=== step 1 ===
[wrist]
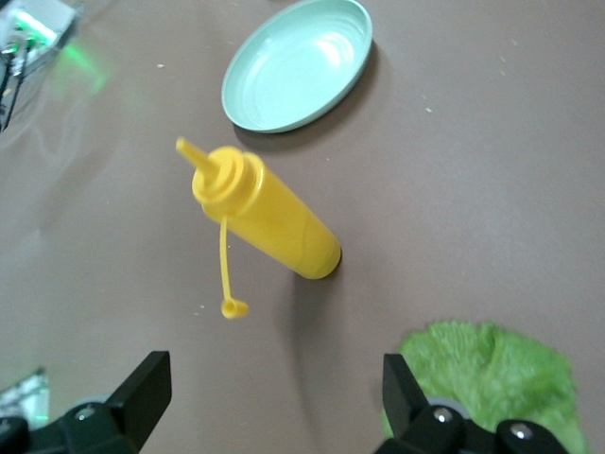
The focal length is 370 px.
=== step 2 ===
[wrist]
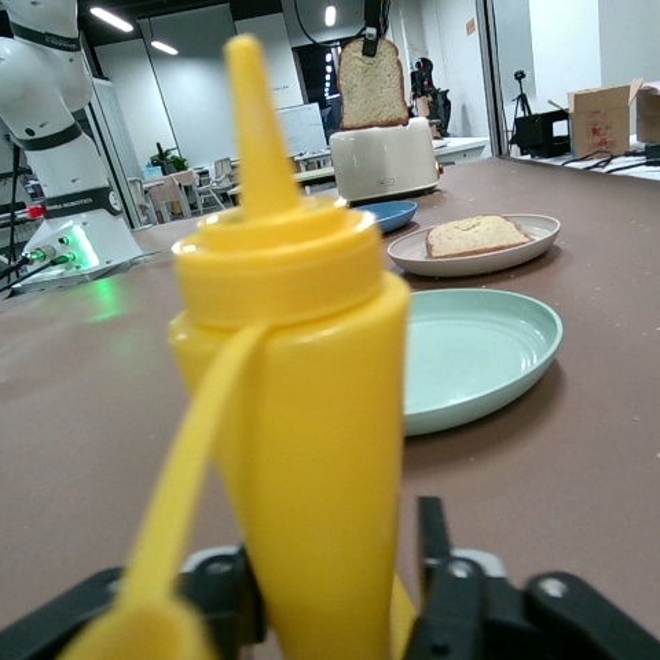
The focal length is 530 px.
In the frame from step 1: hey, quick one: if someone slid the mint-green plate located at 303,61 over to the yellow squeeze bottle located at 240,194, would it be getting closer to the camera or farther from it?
closer
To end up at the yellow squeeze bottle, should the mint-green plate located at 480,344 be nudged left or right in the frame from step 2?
left
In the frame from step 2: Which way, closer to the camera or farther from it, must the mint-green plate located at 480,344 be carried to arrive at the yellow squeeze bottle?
closer
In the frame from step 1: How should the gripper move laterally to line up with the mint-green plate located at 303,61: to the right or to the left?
right
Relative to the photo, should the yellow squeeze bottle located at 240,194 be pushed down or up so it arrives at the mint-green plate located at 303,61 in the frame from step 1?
up
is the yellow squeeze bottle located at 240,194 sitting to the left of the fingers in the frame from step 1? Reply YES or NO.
YES
